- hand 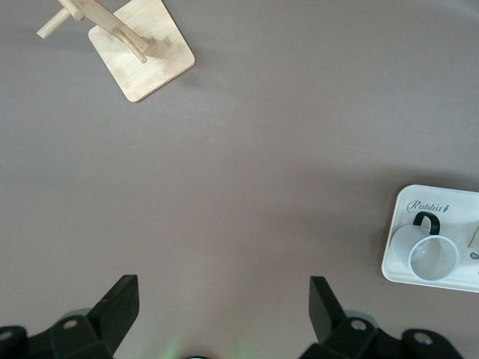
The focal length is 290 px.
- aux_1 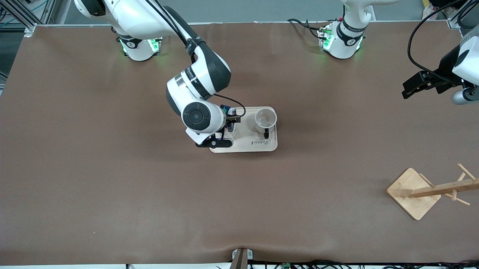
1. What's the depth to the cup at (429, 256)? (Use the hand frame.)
23.4 in.
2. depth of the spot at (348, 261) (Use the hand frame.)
25.3 in.
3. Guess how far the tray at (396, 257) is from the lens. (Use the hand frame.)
24.8 in.
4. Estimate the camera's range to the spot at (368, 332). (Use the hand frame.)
4.0 in.
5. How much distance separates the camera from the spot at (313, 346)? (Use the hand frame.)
3.4 in.
